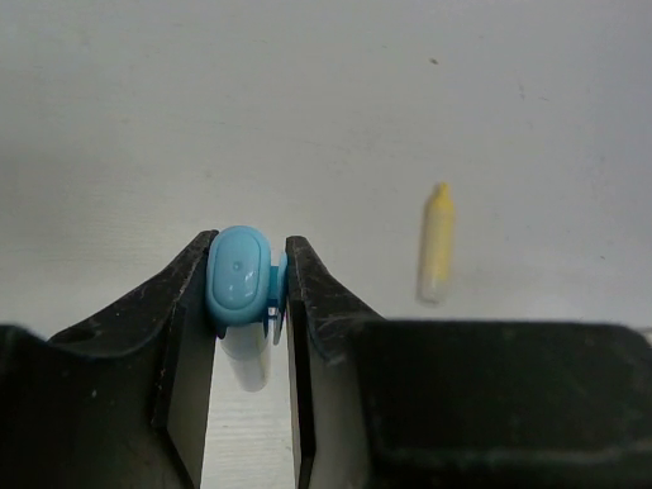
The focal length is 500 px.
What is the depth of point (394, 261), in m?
0.411
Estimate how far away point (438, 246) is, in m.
0.417
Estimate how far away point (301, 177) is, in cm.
39.5
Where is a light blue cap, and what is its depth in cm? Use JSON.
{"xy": [237, 279], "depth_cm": 11.9}
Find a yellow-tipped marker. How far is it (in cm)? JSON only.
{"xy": [434, 242], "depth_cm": 41.8}
